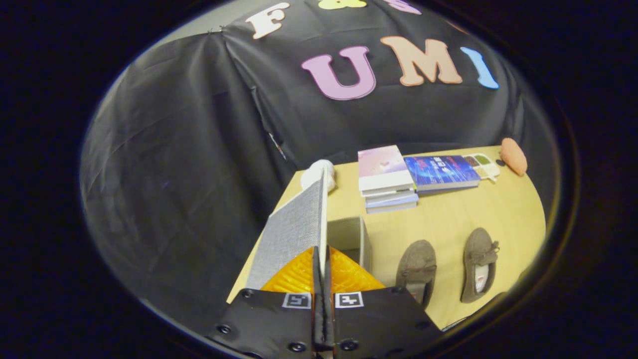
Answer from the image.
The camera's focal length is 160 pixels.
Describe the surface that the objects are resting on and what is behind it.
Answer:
The objects rest on a pale wooden table with a black cloth hanging behind it.
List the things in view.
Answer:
In view are a pair of dark shoes, some books, a grey box-like object, a white object, a pinkish-orange object, colourful letters on a black cloth, a pale table and the gripper's orange fingers.
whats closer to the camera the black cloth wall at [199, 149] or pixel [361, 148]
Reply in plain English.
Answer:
I'd say the black cloth wall at [199, 149].
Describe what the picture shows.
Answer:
A fisheye view from a gripper with orange fingers shows a pale wooden table with a pair of dark shoes, some books and a grey box-like object, in front of a black cloth decorated with colourful letters.
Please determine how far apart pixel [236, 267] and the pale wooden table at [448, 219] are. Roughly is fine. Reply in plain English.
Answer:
~80 centimetres
